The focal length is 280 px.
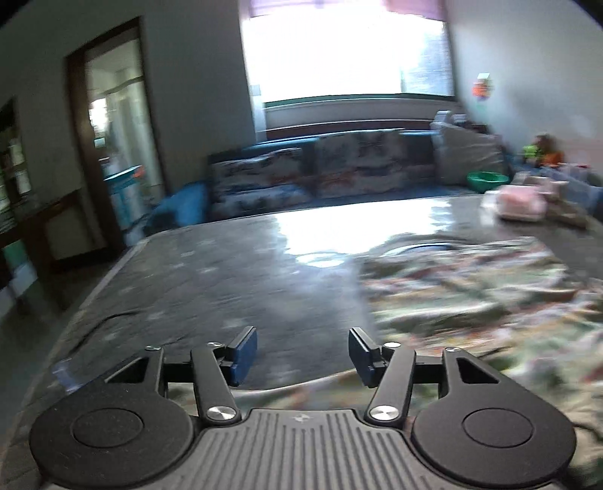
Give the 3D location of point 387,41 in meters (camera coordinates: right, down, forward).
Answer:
(0.854, -2.265, 2.072)

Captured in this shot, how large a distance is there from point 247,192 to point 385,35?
7.313ft

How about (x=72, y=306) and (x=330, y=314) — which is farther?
(x=72, y=306)

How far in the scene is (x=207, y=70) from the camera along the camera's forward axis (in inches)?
61.80

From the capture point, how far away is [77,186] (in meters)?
1.836

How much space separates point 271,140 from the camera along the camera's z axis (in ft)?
6.600

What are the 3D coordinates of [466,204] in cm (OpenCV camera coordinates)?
(38.2, -14.0, 56.6)

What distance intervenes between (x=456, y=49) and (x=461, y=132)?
137.2 centimetres

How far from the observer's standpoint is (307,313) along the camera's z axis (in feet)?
1.061

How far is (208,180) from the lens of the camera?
1798mm

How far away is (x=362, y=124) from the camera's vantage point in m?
2.130

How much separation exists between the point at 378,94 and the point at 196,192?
2.029 meters

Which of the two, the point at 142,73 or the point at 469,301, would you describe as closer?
the point at 469,301

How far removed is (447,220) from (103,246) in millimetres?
2721

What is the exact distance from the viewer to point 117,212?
2.266 metres

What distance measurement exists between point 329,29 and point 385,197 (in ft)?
6.324

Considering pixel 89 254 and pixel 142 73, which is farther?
pixel 89 254

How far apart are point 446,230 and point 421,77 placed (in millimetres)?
2777

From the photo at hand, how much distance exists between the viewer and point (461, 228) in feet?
1.530

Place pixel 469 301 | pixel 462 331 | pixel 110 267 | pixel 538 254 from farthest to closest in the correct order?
1. pixel 110 267
2. pixel 538 254
3. pixel 469 301
4. pixel 462 331

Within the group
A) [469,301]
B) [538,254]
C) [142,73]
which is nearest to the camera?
[469,301]

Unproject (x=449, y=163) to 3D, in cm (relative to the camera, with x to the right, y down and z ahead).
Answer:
(105.0, -73.2, 172.7)

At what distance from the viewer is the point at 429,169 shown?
6.031 feet
